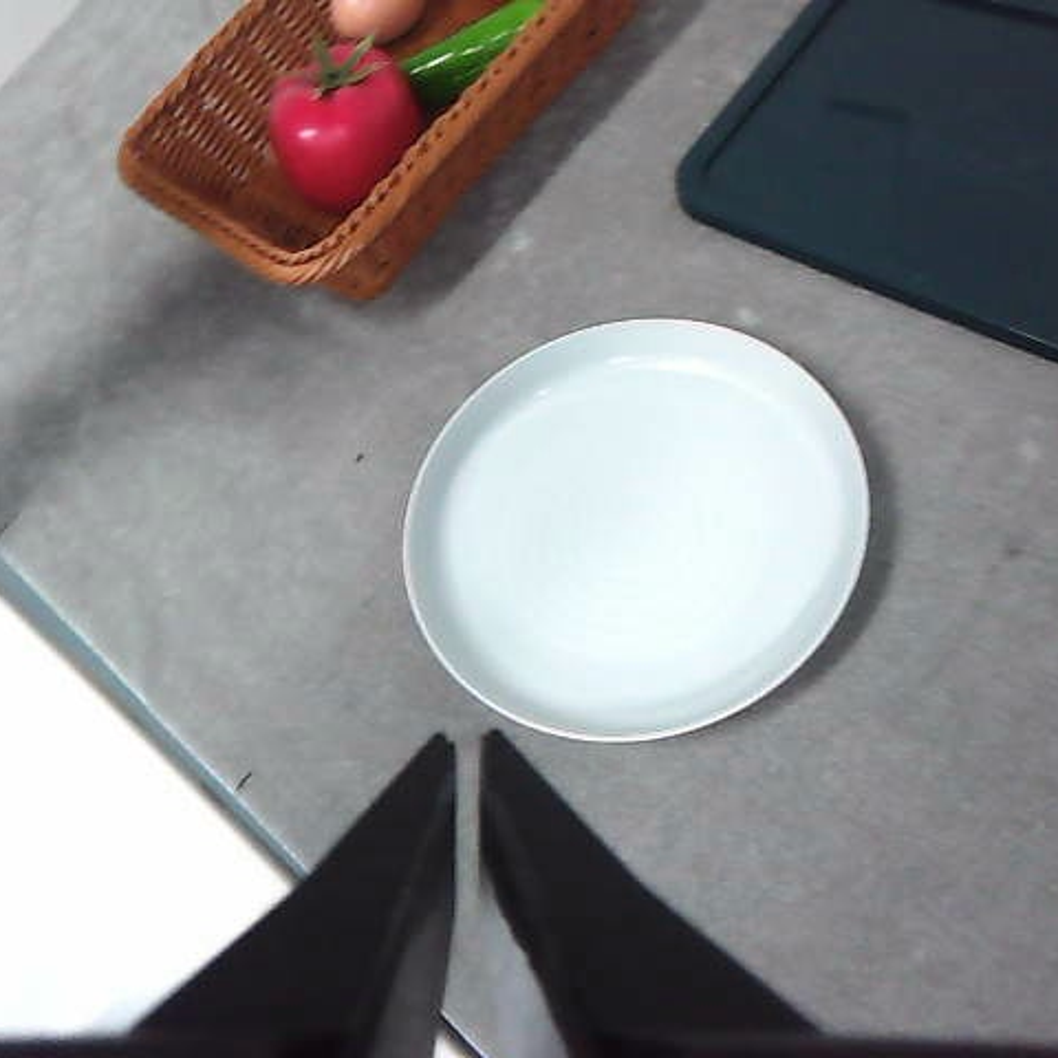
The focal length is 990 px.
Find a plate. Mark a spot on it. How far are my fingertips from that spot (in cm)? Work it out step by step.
Where the fingertips would meet: at (470, 764), depth ≈ 12.3 cm
Plate: at (638, 527), depth ≈ 40.6 cm
Forward = object depth − fingertip depth = 40.6 − 12.3 = 28.3 cm
Right of the fingertips ≈ 7.1 cm
Down from the fingertips ≈ -2.9 cm
Straight-line distance = √(forward² + right² + down²) = √(28.3² + 7.1² + (-2.9)²) = 29.3 cm
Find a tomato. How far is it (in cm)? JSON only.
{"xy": [340, 124], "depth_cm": 46.4}
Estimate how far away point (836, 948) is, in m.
0.323
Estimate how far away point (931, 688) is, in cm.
34.5
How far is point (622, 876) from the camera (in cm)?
8.6
